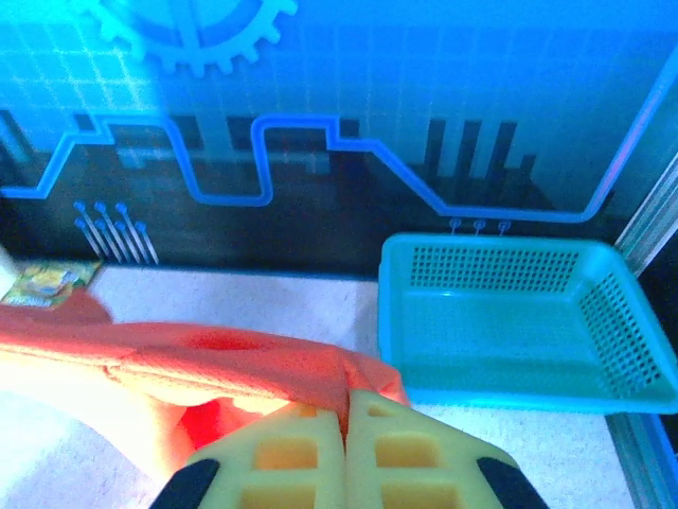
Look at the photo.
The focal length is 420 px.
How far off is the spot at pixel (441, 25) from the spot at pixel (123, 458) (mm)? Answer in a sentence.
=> It comes to 642 millimetres.
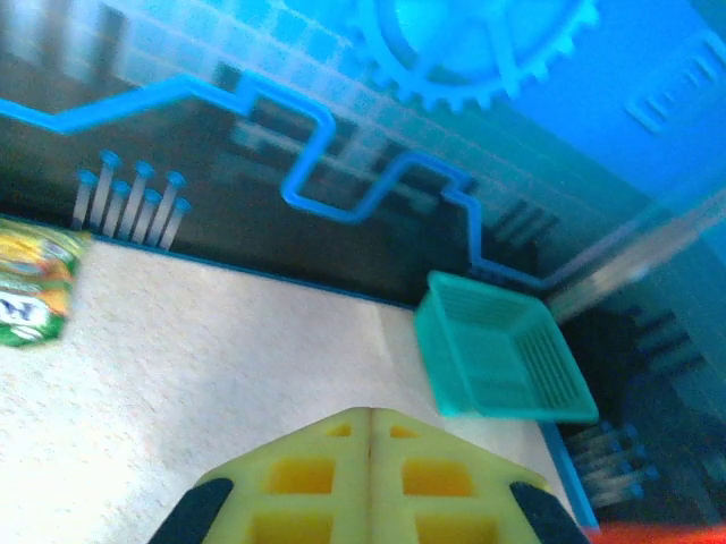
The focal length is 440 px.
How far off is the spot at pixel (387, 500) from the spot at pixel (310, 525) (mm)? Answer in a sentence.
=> It comes to 11 millimetres.
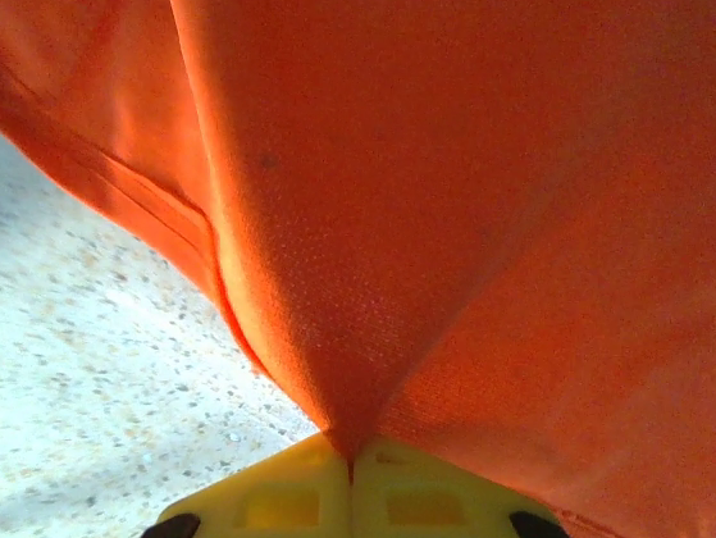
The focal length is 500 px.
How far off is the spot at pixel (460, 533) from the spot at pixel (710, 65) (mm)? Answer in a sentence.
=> It comes to 172 millimetres.
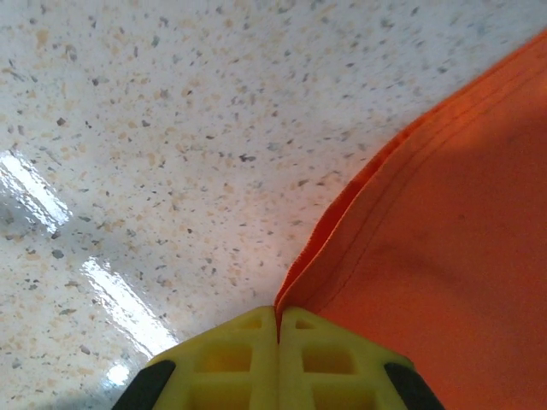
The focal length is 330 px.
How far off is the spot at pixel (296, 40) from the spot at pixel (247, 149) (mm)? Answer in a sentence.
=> It comes to 45 millimetres.
